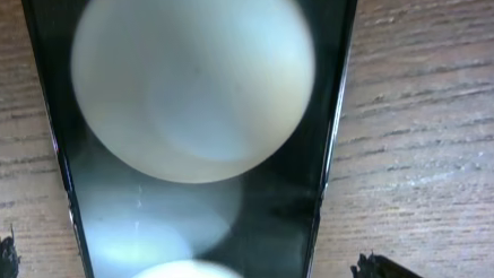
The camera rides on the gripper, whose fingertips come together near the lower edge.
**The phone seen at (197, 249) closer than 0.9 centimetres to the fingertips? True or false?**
False.

